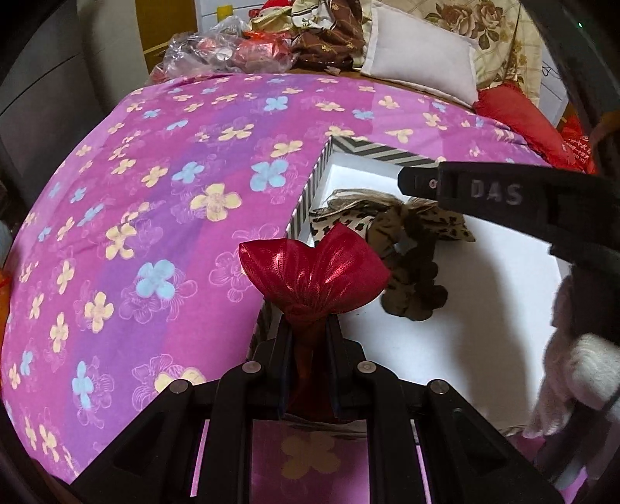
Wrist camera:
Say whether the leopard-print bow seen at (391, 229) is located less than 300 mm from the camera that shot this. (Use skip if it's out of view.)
Yep.
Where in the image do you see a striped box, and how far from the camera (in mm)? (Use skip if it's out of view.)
(310, 186), 169 mm
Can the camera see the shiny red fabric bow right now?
Yep.
